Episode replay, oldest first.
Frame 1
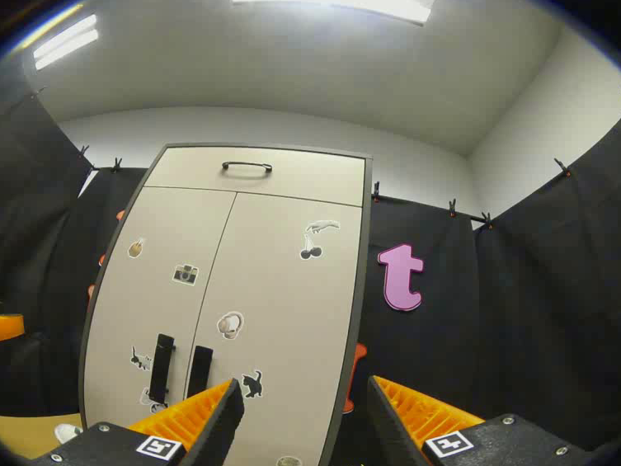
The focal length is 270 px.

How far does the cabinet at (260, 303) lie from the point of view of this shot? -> about 41.9 cm
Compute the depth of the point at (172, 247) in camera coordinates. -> about 47.5 cm
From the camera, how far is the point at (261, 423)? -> about 30.8 cm
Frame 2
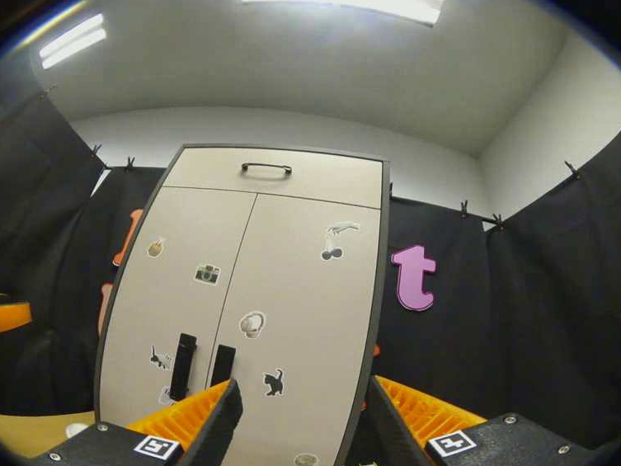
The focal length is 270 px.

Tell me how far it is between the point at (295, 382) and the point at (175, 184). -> about 57.4 cm
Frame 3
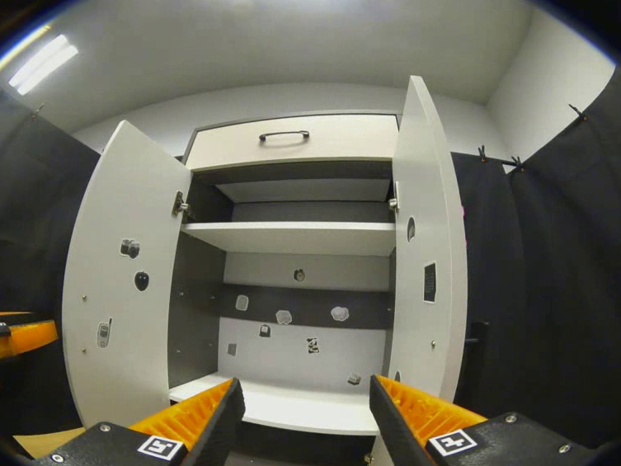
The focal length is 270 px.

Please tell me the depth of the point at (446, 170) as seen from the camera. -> about 18.7 cm
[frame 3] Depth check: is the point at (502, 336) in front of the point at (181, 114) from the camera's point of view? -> yes
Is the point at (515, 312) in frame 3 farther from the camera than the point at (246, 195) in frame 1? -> yes
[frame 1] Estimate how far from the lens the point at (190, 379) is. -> about 32.0 cm
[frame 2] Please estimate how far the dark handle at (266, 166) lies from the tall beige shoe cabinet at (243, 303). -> about 36.7 cm
